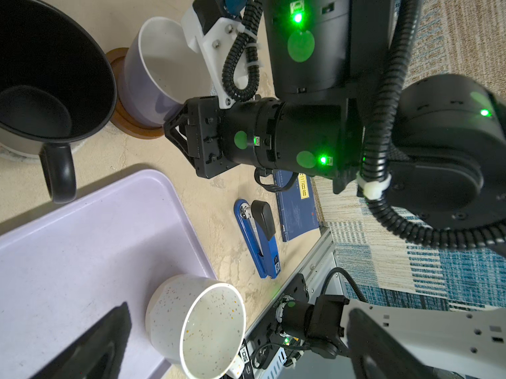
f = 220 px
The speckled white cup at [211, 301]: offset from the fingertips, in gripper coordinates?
left: 4 centimeters, then down: 15 centimeters, then forward: 13 centimeters
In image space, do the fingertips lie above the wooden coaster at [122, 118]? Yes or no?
no
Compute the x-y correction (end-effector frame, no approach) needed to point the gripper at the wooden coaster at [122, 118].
left: 14 centimeters, then up: 4 centimeters
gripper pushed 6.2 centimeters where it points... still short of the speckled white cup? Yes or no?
yes
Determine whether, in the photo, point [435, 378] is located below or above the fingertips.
below
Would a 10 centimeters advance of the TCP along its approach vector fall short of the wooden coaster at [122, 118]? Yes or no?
yes
